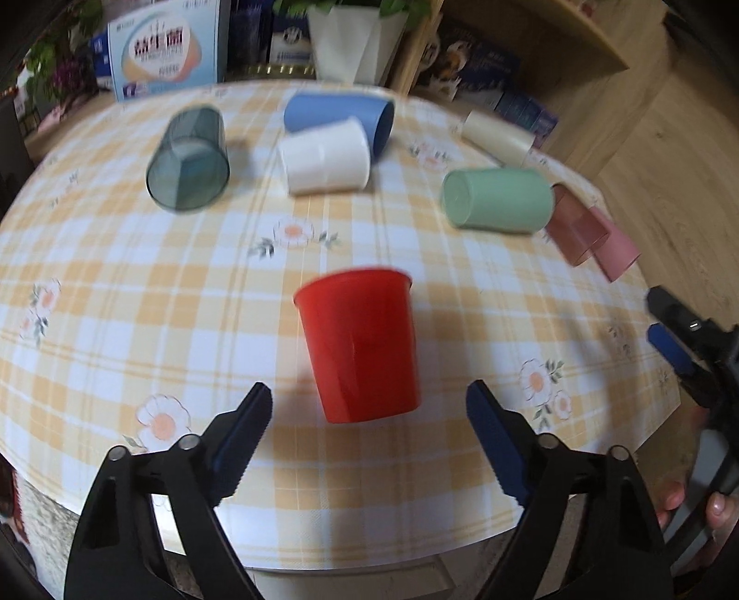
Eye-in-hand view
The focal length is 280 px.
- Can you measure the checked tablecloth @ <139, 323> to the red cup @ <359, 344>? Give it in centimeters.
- About 15.1 cm apart.
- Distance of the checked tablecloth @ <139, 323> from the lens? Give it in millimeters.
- It's about 145 mm away.
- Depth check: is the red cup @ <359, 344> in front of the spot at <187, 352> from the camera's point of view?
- Yes
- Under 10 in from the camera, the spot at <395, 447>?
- Yes
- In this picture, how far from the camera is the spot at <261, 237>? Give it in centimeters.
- About 19.9 cm from the camera.
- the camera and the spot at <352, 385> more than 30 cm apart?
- No
